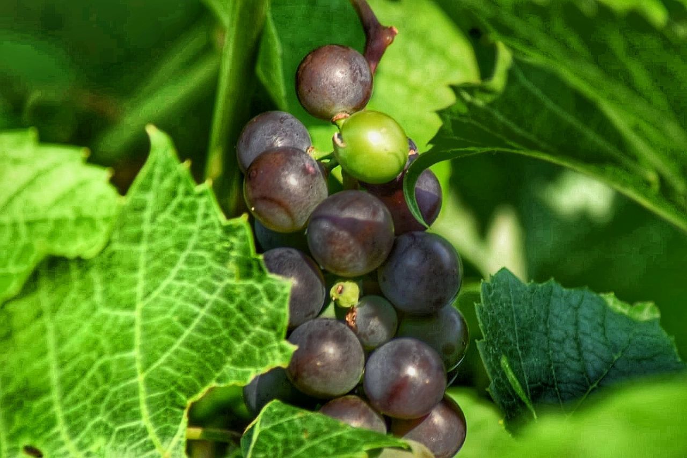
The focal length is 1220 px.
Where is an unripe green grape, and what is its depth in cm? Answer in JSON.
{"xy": [371, 147], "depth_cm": 22.6}
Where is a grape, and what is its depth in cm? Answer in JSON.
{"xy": [350, 233], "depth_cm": 22.4}
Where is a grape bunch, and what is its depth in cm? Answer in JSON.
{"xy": [355, 262], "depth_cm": 22.8}
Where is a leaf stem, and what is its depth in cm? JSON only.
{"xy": [213, 435], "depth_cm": 24.4}
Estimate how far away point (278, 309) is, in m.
0.22
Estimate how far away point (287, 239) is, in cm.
24.2
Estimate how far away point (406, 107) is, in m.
0.32
